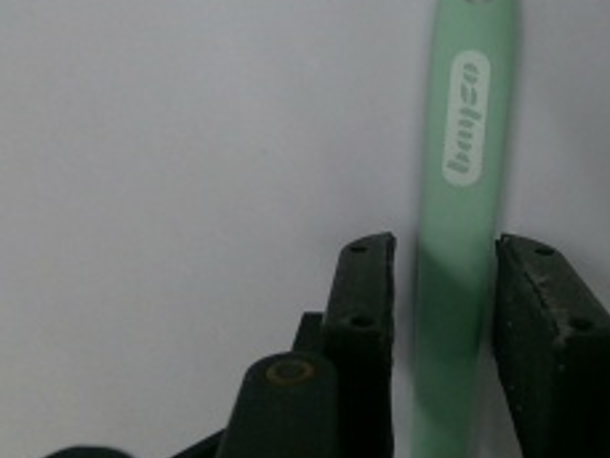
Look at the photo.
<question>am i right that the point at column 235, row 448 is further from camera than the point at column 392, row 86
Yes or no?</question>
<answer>no</answer>
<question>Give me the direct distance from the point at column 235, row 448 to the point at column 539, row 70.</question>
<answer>93 millimetres</answer>
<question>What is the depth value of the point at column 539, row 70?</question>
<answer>111 millimetres</answer>
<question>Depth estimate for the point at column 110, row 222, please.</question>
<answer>127 millimetres</answer>
